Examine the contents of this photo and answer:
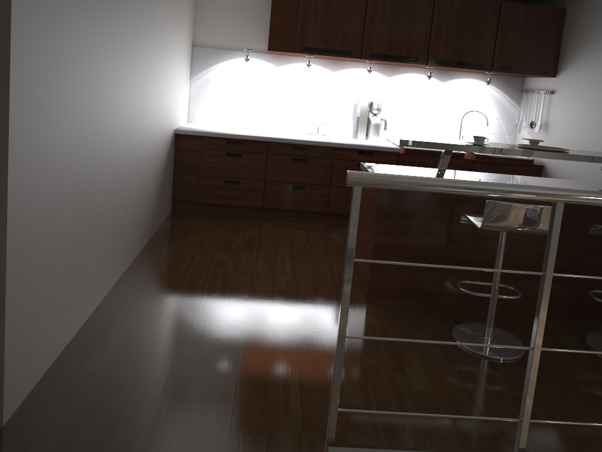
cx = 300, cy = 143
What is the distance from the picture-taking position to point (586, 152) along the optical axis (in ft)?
10.4

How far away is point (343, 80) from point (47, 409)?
4.03 m

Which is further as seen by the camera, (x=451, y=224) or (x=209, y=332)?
(x=451, y=224)

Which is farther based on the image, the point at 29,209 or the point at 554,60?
the point at 554,60

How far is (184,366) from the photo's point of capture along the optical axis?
238 centimetres

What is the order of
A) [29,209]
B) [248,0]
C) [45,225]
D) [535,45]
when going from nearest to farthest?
[29,209]
[45,225]
[535,45]
[248,0]

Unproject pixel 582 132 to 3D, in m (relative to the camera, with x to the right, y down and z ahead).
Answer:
(2.38, -0.09, 4.35)

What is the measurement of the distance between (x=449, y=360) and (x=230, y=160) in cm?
275

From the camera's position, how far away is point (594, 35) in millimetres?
4296

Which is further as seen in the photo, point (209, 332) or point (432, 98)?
point (432, 98)

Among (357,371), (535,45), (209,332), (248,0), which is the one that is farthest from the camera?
(248,0)

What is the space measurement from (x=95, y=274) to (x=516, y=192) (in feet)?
7.17

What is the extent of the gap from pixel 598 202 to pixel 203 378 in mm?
1787

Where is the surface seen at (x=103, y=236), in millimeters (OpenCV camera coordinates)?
(-1107, 518, 2880)

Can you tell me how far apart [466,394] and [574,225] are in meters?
1.45

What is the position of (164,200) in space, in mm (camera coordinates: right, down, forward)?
(-1196, 502, 4505)

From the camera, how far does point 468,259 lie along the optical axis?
3240 mm

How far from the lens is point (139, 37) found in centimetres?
328

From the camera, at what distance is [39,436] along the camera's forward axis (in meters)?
1.86

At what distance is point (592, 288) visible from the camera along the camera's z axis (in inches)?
130

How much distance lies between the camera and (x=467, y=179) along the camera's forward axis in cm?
349

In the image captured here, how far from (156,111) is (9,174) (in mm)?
2170

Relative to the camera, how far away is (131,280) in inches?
129
